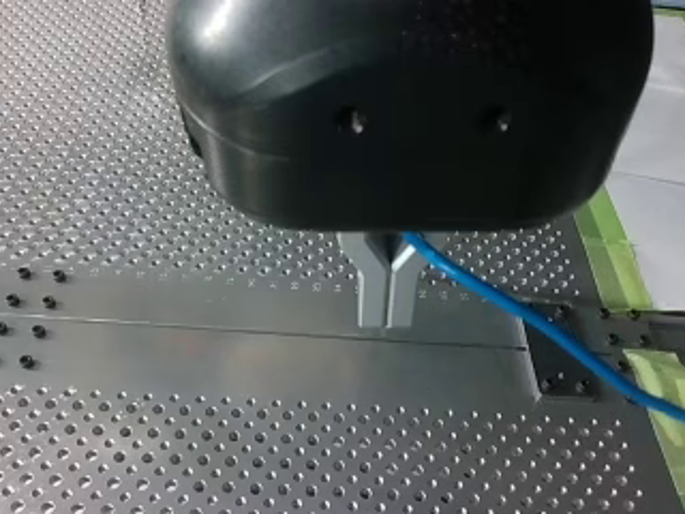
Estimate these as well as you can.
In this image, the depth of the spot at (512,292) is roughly 62.1 centimetres.
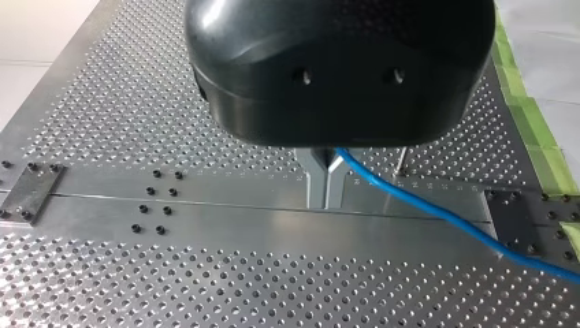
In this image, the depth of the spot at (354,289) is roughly 47.2 centimetres.
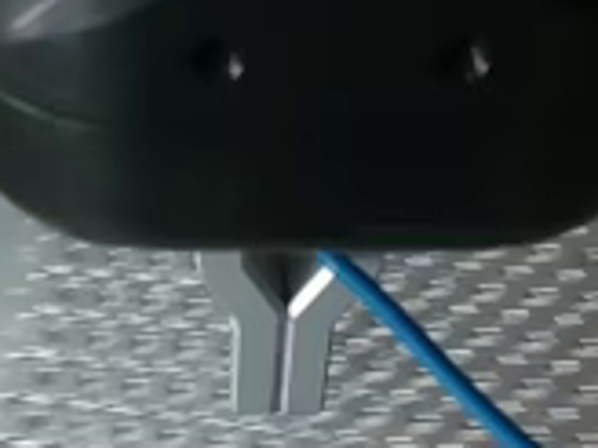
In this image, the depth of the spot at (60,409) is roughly 45.8 centimetres.
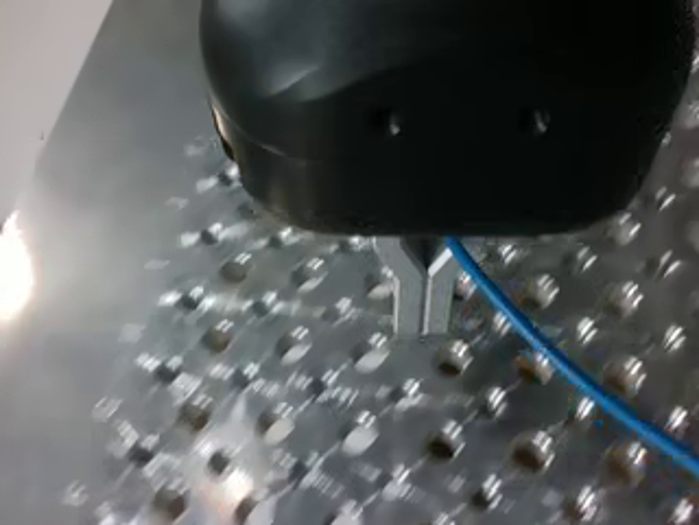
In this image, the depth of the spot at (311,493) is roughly 15.1 centimetres.
